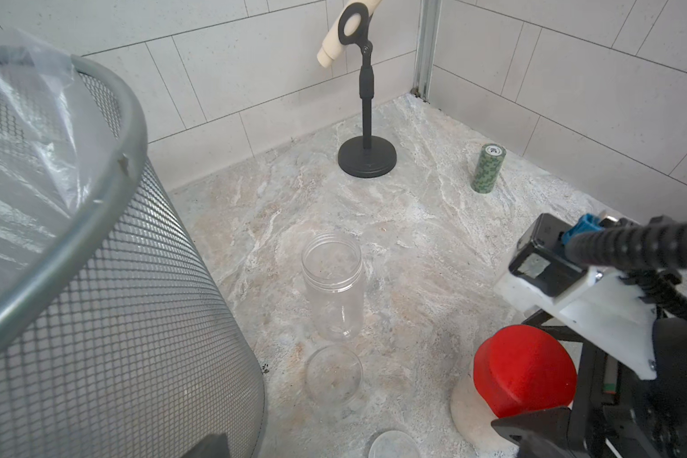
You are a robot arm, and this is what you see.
forward reach from the gripper tips to the red-lidded jar at (524, 377)	11.3 centimeters
fingers to the moldy rice at (465, 411) forward along the gripper's pointing direction	14.1 centimeters
TCP lateral offset to the red-lidded jar at (524, 377)	right: 12.0 centimeters
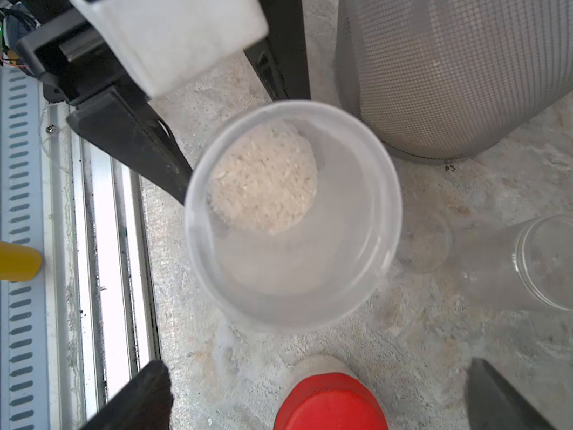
forward reach from the gripper tips to the red-lidded jar at (333, 425)	6.4 centimeters
fingers to the empty jar at (559, 262) forward along the gripper's pointing direction	14.3 centimeters
TCP lateral offset to the empty jar at (559, 262)	right: 17.7 centimeters
